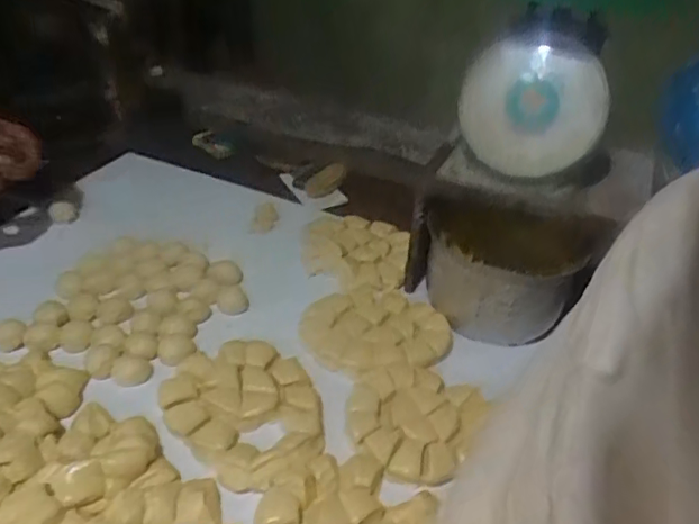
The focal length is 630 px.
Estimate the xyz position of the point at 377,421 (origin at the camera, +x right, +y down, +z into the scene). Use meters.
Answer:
(0.035, 0.200, 0.796)

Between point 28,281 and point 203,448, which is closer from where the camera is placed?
point 203,448

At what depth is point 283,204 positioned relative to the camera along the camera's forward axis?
1167mm

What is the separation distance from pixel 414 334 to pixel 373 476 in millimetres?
249

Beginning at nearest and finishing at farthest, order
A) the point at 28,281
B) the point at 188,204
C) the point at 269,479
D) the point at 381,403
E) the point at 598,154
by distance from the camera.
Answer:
the point at 269,479 → the point at 381,403 → the point at 598,154 → the point at 28,281 → the point at 188,204

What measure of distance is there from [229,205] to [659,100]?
2.655 feet

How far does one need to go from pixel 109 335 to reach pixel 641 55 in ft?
2.806

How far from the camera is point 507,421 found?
39.3cm

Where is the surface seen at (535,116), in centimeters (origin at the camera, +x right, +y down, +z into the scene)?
(25.6, -20.1, 87.3)

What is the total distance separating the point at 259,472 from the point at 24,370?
13.76 inches

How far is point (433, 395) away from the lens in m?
0.824

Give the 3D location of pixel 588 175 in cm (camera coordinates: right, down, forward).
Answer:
(34.7, -12.5, 91.9)

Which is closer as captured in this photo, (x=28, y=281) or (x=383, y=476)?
(x=383, y=476)

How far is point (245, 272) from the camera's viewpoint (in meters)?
1.043

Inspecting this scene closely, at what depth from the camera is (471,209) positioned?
0.989 m

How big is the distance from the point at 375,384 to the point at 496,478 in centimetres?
45.1

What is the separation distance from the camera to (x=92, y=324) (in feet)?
3.006

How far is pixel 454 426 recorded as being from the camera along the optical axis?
78.2cm

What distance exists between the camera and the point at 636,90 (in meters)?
0.927

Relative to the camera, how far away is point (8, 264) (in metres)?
1.090

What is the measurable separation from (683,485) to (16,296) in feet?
3.804

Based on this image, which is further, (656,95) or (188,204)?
(188,204)

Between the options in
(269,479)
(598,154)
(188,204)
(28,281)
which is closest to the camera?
(269,479)
